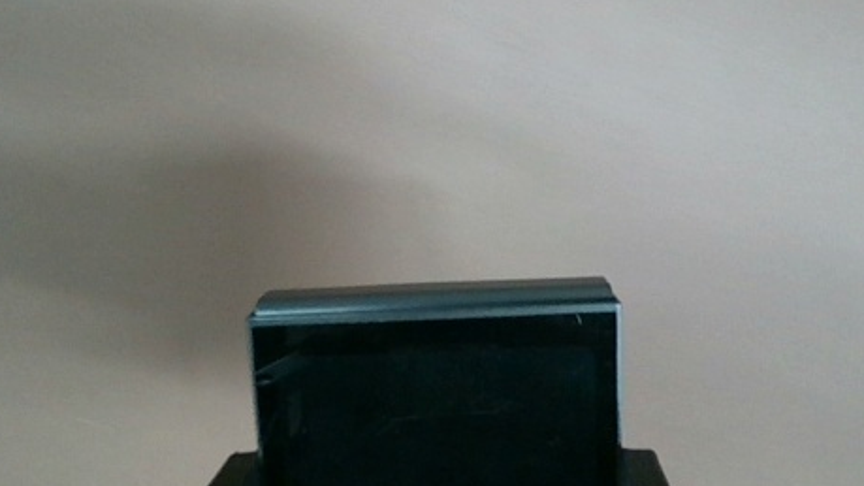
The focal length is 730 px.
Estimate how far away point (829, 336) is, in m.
0.348
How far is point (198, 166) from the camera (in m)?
0.271
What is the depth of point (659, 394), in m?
0.336
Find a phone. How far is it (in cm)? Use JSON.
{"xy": [437, 419], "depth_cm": 14.4}
